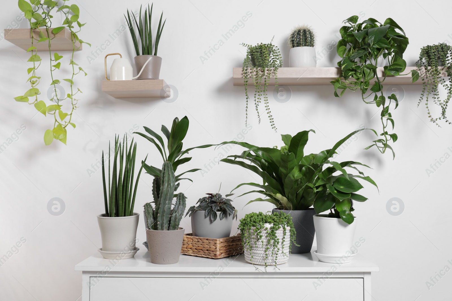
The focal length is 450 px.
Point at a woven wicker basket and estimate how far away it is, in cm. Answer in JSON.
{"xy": [211, 246], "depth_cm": 147.6}
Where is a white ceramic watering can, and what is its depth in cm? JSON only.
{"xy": [122, 69], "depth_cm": 179.8}
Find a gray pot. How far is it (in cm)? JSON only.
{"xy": [302, 228], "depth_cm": 153.7}
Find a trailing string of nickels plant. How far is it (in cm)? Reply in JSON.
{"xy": [259, 72], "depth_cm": 178.0}
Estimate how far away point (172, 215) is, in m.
1.41
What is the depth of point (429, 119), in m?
1.91
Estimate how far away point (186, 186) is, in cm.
192.4
